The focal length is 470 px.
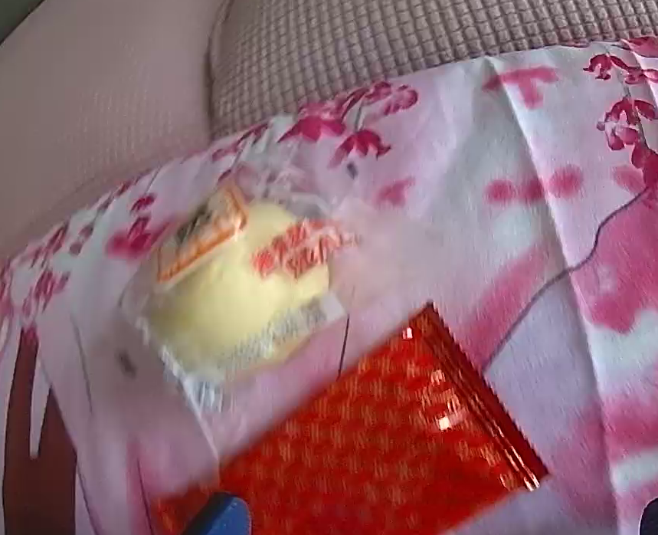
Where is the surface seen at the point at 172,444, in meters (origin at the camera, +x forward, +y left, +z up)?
(0.159, 0.060, -0.061)

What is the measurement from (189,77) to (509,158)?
24.3 centimetres

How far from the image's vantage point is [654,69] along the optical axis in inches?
5.58

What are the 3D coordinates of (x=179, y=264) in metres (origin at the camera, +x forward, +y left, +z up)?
(0.123, 0.040, 0.002)

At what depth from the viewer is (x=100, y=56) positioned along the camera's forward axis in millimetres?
340

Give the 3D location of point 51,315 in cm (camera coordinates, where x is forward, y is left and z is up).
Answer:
(21.9, 14.9, -1.7)

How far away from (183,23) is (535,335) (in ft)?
1.146

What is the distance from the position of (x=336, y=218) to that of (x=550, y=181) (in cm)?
7.3

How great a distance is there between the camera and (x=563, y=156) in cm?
14.1

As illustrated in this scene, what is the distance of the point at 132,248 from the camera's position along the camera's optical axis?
0.207 meters

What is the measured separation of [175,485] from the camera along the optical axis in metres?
0.153

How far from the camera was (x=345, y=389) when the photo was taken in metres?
0.137

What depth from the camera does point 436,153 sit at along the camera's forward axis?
16.0 cm

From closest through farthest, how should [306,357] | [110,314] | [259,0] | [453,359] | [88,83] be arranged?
[453,359]
[306,357]
[110,314]
[259,0]
[88,83]

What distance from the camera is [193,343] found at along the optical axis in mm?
119

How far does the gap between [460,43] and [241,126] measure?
0.417 ft

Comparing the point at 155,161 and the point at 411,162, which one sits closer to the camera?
the point at 411,162

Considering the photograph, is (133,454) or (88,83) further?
(88,83)

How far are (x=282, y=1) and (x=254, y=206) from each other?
0.194m

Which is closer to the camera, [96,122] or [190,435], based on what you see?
[190,435]

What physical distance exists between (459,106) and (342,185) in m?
0.053

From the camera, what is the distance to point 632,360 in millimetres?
109

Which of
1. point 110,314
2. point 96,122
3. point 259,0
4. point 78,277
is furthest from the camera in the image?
point 96,122
